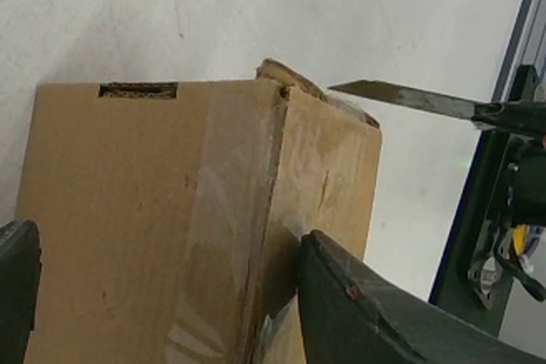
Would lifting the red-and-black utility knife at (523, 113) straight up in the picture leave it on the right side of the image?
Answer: yes
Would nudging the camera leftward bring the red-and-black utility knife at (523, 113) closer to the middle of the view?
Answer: no
